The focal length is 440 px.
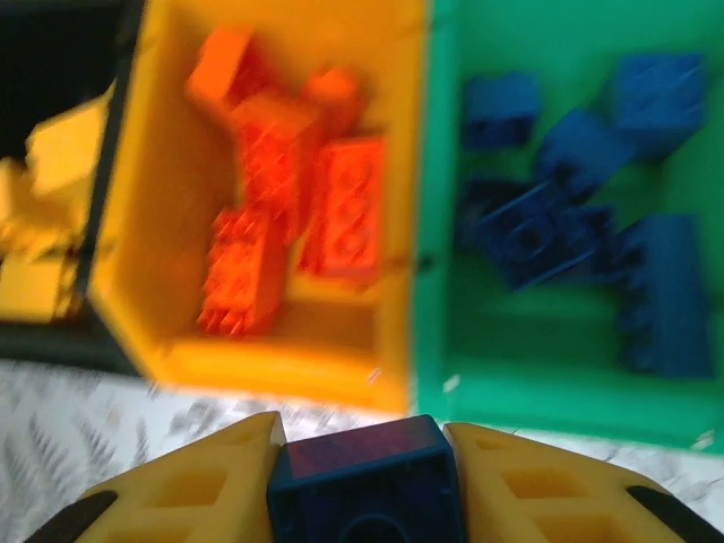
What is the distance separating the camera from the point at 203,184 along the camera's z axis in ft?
0.708

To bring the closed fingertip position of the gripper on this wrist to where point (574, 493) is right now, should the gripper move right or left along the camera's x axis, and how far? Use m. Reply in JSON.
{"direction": "right", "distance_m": 0.030}

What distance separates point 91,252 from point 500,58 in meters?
0.196

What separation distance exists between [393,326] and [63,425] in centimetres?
22.0

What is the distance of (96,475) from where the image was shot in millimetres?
240

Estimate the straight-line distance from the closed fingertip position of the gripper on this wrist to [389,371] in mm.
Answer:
70

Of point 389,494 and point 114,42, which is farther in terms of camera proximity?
point 114,42

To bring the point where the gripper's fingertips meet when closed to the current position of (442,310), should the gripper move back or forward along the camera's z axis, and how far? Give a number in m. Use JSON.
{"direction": "forward", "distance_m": 0.049}

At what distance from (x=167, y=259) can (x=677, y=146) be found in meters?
0.227

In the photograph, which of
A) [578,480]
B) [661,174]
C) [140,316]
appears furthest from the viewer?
[661,174]

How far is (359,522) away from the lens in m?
0.069

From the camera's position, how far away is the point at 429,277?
14.1 centimetres

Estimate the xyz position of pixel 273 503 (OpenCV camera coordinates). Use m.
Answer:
(-0.014, 0.036, 0.067)

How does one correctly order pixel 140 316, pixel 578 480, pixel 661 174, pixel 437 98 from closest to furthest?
pixel 578 480 → pixel 437 98 → pixel 140 316 → pixel 661 174

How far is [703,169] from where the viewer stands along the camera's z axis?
174 millimetres

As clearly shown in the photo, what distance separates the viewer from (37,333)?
0.695 ft

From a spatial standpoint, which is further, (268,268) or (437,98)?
(268,268)

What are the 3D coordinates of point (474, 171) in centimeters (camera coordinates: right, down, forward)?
(5.5, -5.0, 22.2)

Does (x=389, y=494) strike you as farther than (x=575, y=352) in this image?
No

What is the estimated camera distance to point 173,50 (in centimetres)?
19.0

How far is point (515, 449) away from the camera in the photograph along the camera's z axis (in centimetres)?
7.4

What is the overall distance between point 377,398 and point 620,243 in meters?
0.118

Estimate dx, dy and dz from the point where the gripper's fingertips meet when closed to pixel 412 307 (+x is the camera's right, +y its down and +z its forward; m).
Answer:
(0.014, -0.024, 0.048)

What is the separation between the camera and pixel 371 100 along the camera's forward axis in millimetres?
238

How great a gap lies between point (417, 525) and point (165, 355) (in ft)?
0.502

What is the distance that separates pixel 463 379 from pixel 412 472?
9.5 cm

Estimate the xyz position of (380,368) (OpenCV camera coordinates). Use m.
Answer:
(0.006, 0.036, 0.166)
